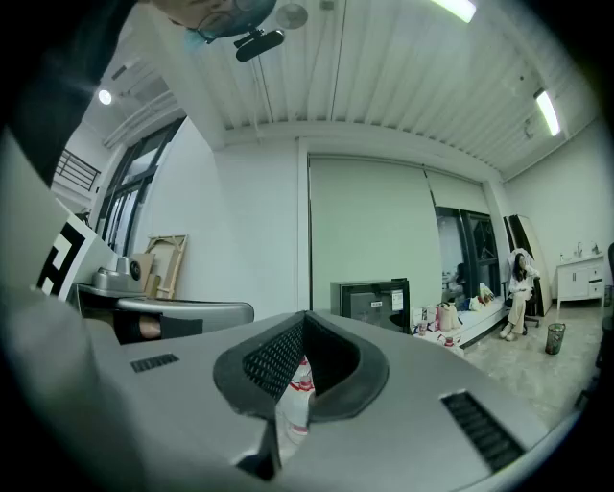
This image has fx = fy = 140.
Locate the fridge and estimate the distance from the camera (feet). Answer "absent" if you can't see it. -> 369,300, 2.3 ft
